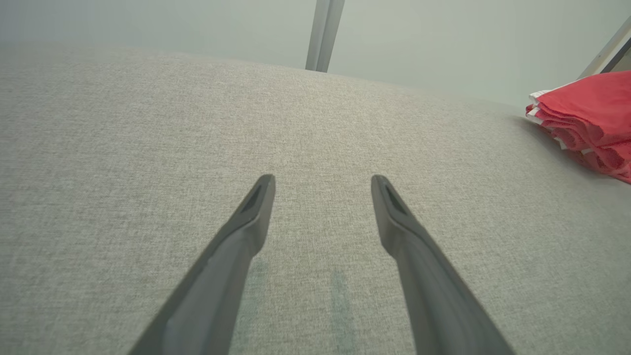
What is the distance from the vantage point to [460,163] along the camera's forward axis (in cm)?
24.3

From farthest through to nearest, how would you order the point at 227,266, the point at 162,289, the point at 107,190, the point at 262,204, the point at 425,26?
the point at 425,26
the point at 107,190
the point at 162,289
the point at 262,204
the point at 227,266

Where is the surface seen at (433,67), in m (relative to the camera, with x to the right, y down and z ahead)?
(0.361, -0.322, 0.724)

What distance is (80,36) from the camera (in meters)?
0.490

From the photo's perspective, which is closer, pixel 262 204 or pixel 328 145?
pixel 262 204

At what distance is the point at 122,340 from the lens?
9.9cm

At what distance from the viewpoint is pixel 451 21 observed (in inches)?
24.94

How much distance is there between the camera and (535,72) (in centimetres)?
78.7

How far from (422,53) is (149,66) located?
694 millimetres

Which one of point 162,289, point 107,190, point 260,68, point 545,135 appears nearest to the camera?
point 162,289

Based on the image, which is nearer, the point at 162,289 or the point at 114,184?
the point at 162,289

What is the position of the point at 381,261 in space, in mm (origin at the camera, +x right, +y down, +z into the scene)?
(41, 55, 149)

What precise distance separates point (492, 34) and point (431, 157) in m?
0.707

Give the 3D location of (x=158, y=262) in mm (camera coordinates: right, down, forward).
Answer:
(-80, 46, 121)

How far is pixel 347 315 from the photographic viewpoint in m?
0.125

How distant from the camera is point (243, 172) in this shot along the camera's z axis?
0.567 ft

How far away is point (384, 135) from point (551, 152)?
283 mm

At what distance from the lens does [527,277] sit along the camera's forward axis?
16.6cm

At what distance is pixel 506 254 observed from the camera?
0.175 m

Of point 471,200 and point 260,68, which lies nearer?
point 471,200

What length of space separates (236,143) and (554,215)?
303 mm

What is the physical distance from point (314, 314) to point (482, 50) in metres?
0.889

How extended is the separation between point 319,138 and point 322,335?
15.1cm
